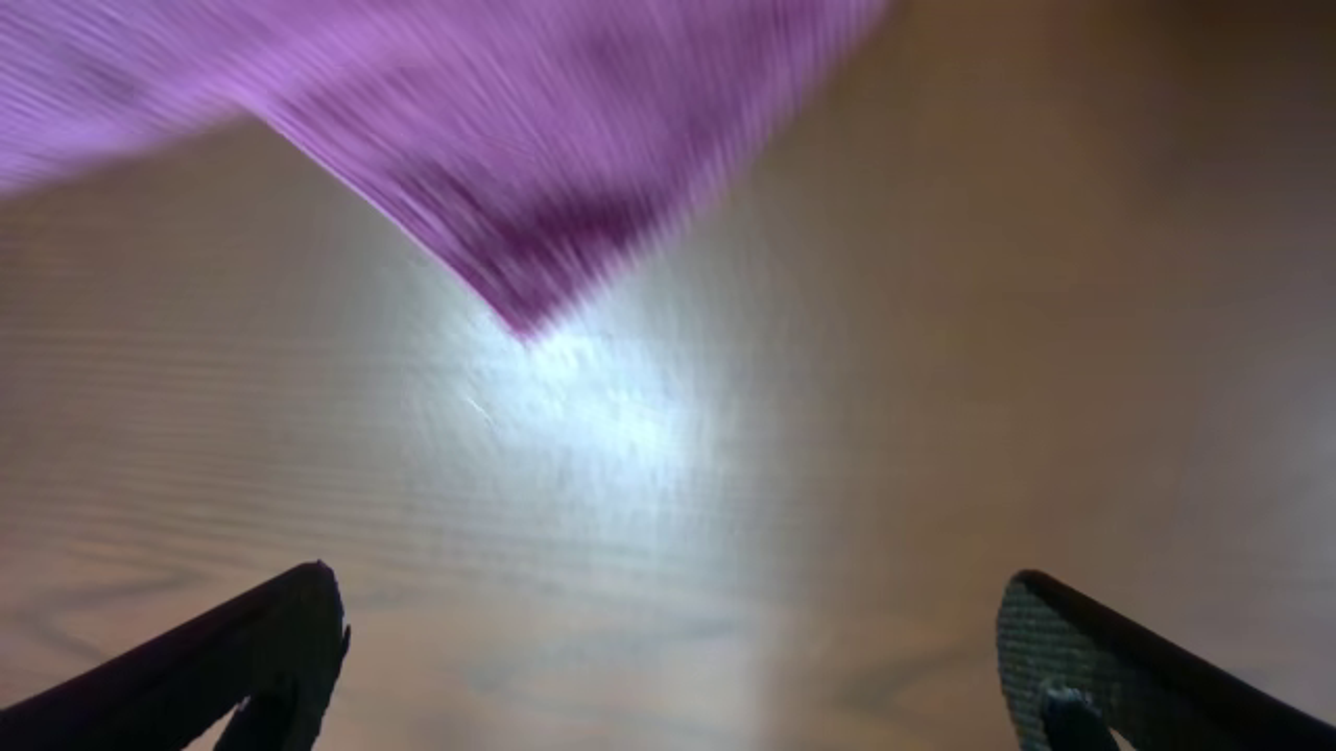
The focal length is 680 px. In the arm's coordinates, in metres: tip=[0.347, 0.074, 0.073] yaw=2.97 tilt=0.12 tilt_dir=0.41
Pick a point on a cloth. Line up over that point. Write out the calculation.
Cloth: at (535, 124)
Going straight down, the gripper lands at: (698, 350)
Gap right in the picture ≈ -0.037 m
Gap up in the picture ≈ 0.054 m
Picture right, in the arm's axes = (cos(yaw), sin(yaw)) = (cos(2.97), sin(2.97)) = (-0.985, 0.171)
Picture up, in the arm's axes = (-sin(yaw), cos(yaw)) = (-0.171, -0.985)
Move = gap right · picture right + gap up · picture up = -0.037 · (-0.985, 0.171) + 0.054 · (-0.171, -0.985) = (0.027, -0.060) m
Goal = tip + move = (0.347, 0.074) + (0.027, -0.060) = (0.374, 0.014) m
Length of the move = √(0.027² + (-0.060)²) = 0.066 m
Lined up before moving (within 0.02 m)? 0.066 ≥ 0.02, so no
